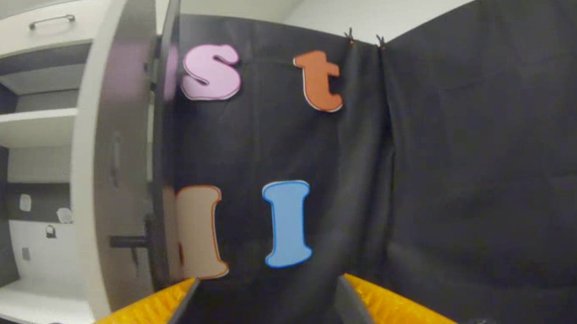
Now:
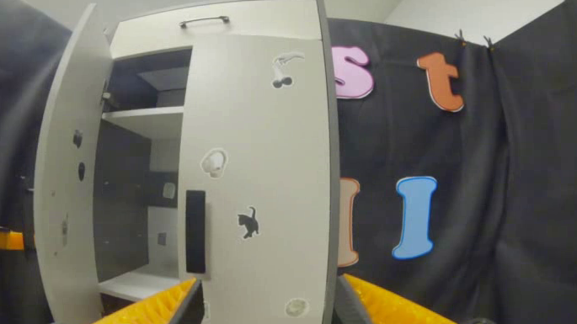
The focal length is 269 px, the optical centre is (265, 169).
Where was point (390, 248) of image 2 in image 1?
[263, 257]
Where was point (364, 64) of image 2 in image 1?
[233, 63]
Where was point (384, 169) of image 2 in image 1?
[248, 174]
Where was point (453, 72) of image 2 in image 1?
[334, 71]
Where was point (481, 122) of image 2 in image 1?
[362, 122]
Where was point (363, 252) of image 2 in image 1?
[232, 261]
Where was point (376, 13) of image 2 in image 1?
[273, 15]
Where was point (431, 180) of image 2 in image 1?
[303, 184]
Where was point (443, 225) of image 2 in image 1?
[320, 230]
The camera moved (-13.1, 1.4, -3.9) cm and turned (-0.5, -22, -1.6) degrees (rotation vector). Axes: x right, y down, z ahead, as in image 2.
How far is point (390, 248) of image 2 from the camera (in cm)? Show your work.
Same point in image 1: (263, 257)
Lens distortion: too large to triangulate
Depth ≈ 81.2 cm
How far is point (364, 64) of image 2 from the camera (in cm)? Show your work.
Same point in image 1: (233, 63)
Lens distortion: too large to triangulate
Depth ≈ 85.2 cm
